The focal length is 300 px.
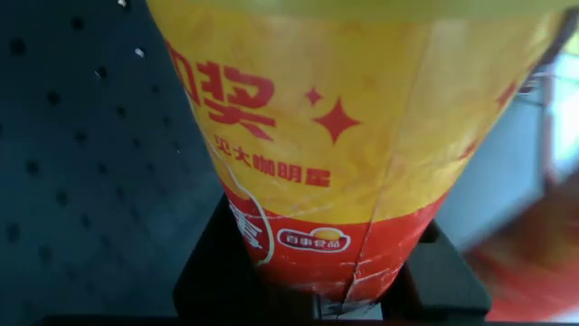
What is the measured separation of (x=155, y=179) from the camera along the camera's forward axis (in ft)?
0.666

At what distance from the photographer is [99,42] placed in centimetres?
13.4

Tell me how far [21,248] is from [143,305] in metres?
0.126

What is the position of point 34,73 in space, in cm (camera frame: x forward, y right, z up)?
(11.8, -10.3, 3.8)

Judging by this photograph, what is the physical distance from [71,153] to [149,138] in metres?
0.045

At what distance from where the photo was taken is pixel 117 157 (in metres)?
0.169

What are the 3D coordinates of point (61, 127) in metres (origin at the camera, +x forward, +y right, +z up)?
(0.136, -0.106, 0.019)

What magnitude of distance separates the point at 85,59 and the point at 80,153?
4.7 cm

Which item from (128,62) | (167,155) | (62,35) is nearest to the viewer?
(62,35)

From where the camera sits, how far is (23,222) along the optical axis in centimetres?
14.0

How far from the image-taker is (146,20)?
15.0 centimetres

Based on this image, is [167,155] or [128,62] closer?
[128,62]

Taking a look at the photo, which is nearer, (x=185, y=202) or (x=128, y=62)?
(x=128, y=62)

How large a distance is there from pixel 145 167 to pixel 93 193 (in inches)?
1.33

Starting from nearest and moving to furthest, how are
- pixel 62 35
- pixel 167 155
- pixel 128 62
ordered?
1. pixel 62 35
2. pixel 128 62
3. pixel 167 155

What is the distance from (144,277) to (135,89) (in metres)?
0.152

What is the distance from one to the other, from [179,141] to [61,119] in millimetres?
79

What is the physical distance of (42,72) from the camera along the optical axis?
120 millimetres

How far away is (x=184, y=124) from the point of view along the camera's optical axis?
20.5 centimetres

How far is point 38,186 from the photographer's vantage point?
13.8 cm

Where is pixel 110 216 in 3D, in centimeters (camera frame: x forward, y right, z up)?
(18.4, -11.2, -3.1)

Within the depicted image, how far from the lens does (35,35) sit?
11.3 centimetres
